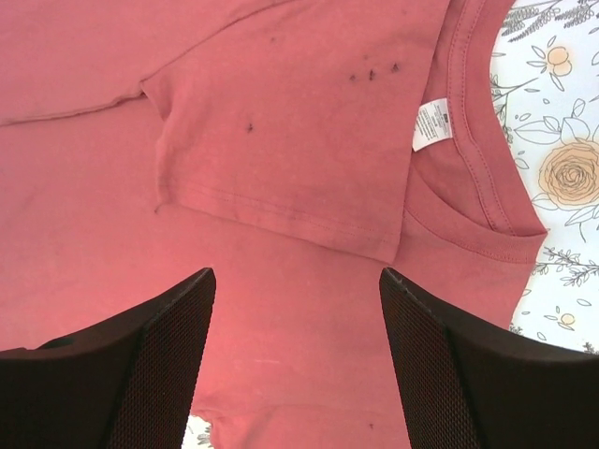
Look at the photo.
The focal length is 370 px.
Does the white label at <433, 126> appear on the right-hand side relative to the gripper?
Yes.
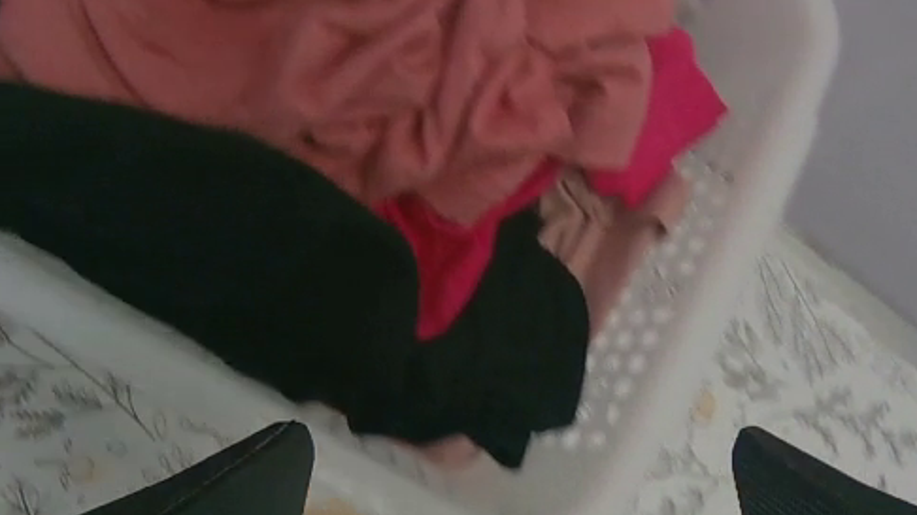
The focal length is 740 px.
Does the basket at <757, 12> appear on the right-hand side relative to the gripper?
Yes.
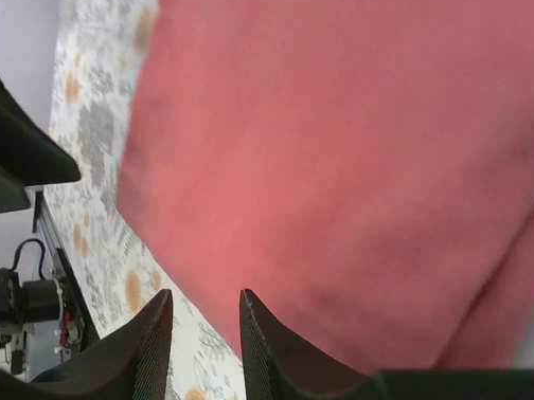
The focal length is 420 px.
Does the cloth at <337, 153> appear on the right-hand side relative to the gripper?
Yes.
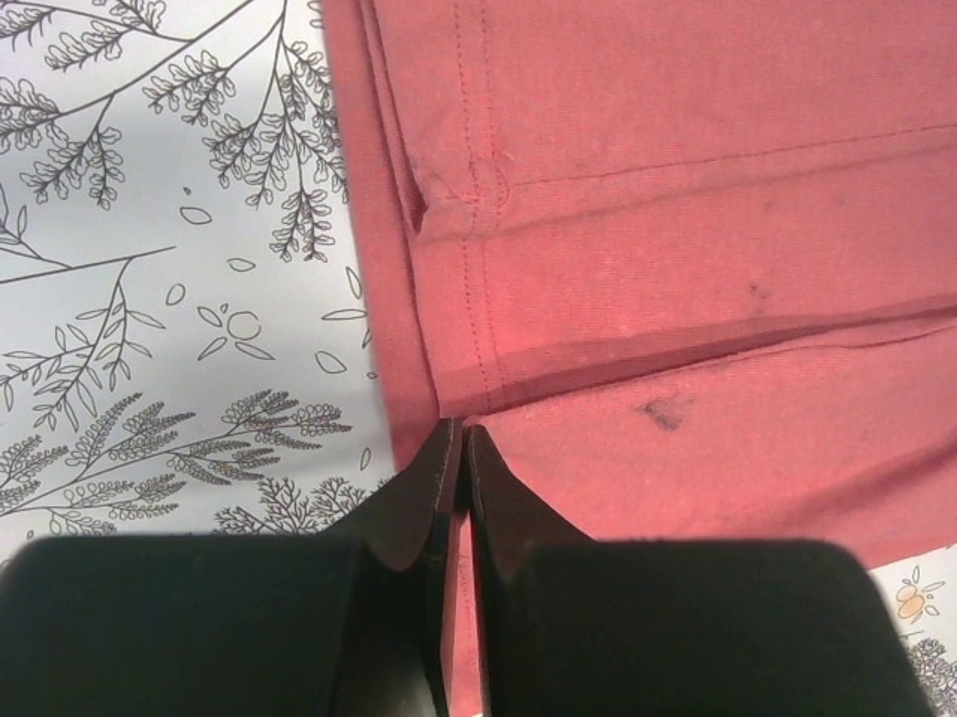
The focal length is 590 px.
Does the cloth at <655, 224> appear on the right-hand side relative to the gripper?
Yes.
